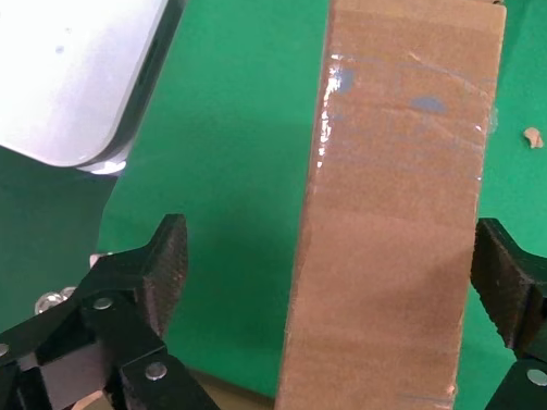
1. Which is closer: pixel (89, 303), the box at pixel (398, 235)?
Going with pixel (89, 303).
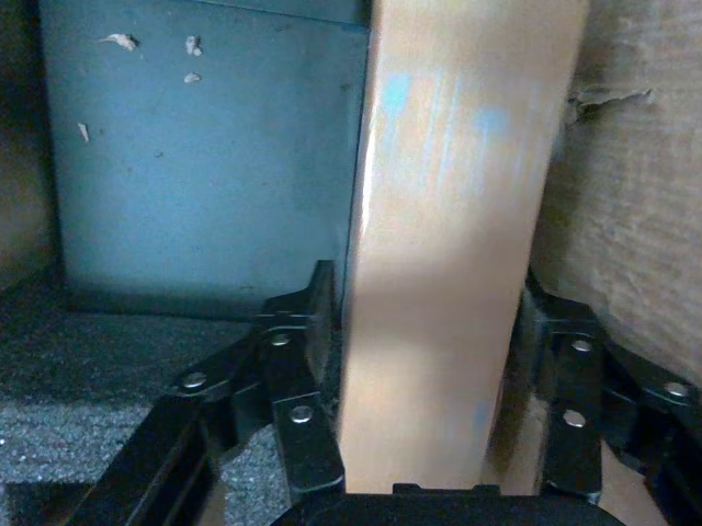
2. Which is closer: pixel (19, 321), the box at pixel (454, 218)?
Going with the box at pixel (454, 218).
